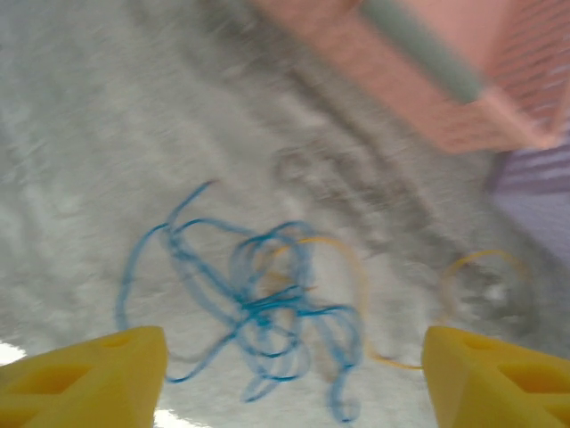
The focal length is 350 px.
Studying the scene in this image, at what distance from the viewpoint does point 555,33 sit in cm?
24.8

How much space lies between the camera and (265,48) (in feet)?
0.75

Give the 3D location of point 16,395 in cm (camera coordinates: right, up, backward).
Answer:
(-4.8, -3.2, -6.1)

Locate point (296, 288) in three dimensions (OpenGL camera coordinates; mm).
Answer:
(4, -49, -232)

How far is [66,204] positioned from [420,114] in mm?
227

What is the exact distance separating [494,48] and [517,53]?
2.8 centimetres

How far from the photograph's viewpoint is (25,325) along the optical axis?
7.05 inches

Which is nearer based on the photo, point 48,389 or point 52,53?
point 48,389

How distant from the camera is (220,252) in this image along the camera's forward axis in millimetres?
215

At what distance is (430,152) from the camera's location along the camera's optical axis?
0.900 feet

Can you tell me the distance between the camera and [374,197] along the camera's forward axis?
0.837 ft

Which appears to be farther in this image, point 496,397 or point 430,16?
point 430,16

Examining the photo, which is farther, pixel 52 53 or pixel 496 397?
pixel 52 53

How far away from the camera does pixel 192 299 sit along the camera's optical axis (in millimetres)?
209

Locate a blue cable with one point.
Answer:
(258, 308)

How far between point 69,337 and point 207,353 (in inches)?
2.98

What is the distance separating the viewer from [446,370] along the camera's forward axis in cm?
8.2

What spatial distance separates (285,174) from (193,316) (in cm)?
10.5
